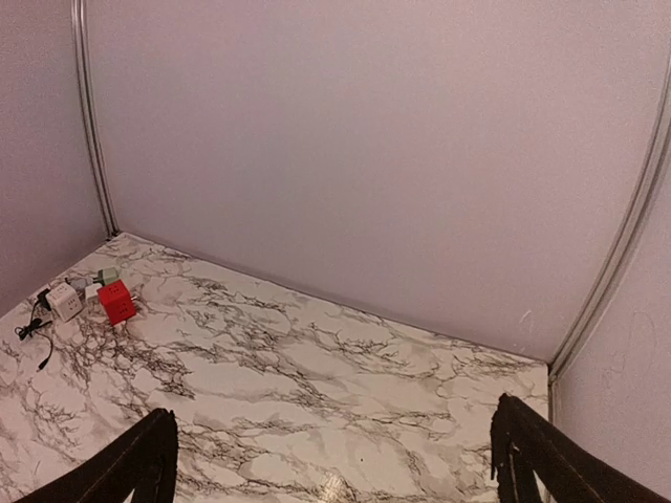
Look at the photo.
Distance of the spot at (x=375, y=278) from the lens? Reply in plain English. I'd say 68 cm.
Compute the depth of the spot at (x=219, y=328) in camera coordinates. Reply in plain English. I'd estimate 65 cm.
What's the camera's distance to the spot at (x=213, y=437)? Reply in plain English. I'd estimate 46 cm.
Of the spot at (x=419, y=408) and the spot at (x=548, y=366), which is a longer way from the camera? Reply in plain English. That's the spot at (x=548, y=366).
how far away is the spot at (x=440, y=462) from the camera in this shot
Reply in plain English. I'd say 44 cm.
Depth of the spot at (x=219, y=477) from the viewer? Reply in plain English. 41 cm, roughly.
